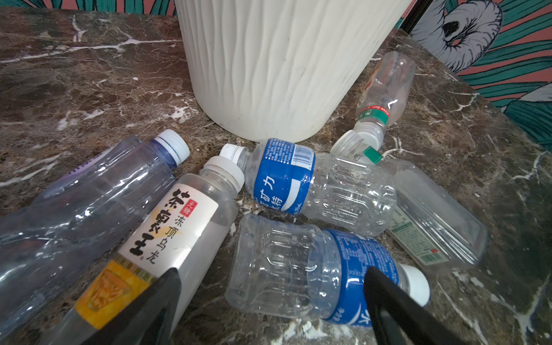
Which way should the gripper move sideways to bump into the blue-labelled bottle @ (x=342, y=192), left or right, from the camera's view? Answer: right
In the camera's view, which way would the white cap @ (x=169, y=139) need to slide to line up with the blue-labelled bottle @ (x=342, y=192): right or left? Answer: right
